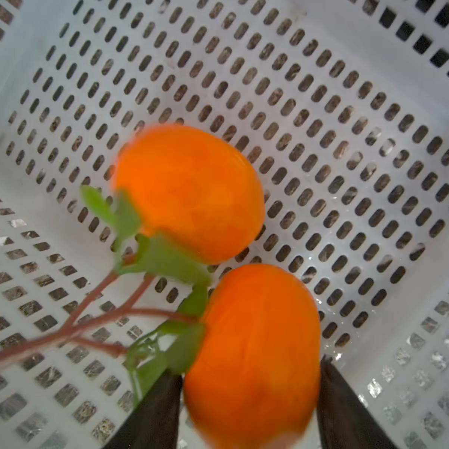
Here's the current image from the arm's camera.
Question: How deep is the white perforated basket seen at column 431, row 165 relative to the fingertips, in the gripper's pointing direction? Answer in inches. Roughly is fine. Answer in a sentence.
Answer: Along the gripper's pointing direction, the white perforated basket seen at column 431, row 165 lies ahead of the fingertips by 3 in.

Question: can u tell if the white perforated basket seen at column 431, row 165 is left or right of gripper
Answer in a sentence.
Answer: To line up with the white perforated basket seen at column 431, row 165, the gripper must shift right.

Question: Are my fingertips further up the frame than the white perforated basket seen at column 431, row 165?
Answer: Nope.

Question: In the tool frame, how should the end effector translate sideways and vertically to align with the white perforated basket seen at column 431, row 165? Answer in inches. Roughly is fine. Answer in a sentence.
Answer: The alignment correction needed for the white perforated basket seen at column 431, row 165 in the gripper's frame is 4 in to the right and 2 in up.

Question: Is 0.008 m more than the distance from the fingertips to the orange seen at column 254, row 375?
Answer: Nope

